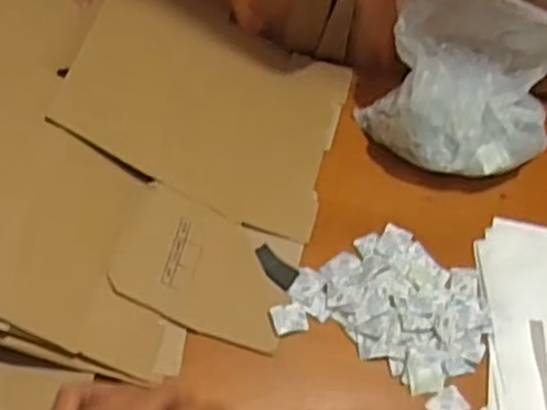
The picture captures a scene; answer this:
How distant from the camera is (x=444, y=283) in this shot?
81.1 cm

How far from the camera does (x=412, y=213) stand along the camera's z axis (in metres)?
0.866

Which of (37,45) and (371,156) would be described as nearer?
(37,45)

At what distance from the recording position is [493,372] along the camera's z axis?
75.7 cm

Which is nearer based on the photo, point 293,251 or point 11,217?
point 11,217

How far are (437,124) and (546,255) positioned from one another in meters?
0.185

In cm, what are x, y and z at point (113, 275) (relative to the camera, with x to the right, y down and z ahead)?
(-16.0, 7.1, 72.7)

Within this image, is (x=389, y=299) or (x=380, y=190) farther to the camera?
(x=380, y=190)

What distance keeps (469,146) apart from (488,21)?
0.135 metres

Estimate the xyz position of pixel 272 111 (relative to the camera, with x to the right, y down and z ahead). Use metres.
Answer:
(-0.003, -0.112, 0.903)

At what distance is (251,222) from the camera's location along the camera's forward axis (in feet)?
2.685

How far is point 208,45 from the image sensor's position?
911 millimetres

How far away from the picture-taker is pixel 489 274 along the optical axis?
2.695 ft

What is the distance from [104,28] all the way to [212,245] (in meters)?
0.280

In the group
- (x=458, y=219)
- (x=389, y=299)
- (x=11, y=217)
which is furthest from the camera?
(x=458, y=219)

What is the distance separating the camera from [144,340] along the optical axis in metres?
0.718

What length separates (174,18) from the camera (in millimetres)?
905

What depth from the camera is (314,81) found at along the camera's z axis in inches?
37.23

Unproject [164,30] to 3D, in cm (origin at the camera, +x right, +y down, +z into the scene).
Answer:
(-13.1, -20.8, 88.6)

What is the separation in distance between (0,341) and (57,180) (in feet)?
0.562

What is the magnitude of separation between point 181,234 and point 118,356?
148mm

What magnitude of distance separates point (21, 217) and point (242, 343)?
25.5cm

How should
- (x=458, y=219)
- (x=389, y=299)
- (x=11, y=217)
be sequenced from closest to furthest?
(x=11, y=217)
(x=389, y=299)
(x=458, y=219)
